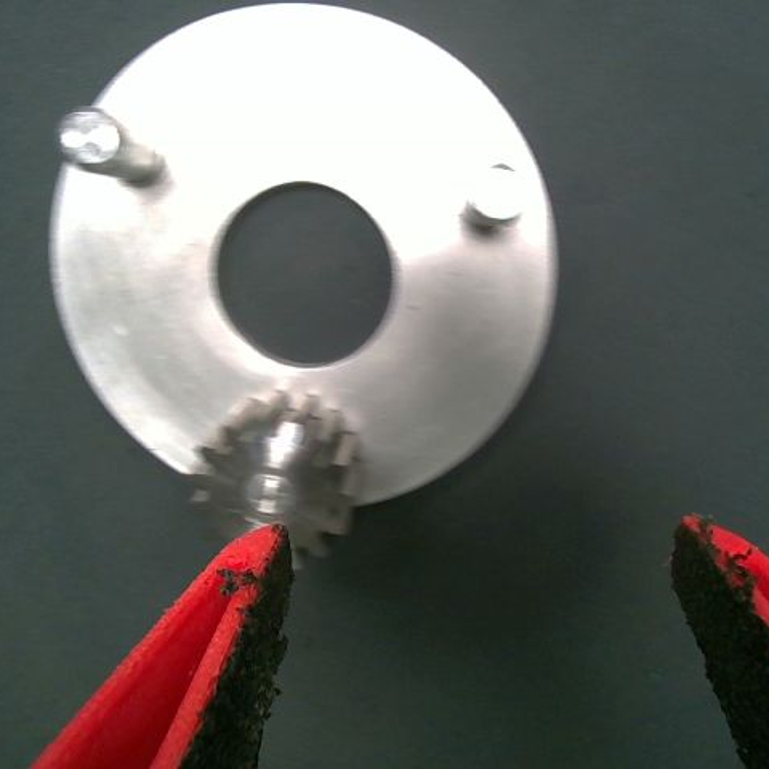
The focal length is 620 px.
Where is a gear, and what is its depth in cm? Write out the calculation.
Position in the image: (281, 463)
Edges: (200, 450), (356, 489)
Span in the image = √((356 − 200)² + (489 − 450)²) = 161 px
Real span ≈ 3.9 cm
Distance from the camera = focal length × real span ÷ span in the image = 620 × 3.9 ÷ 161 = 15.0 cm
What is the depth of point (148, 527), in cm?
18.8
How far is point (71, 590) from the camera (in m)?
0.192
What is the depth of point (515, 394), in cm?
17.6
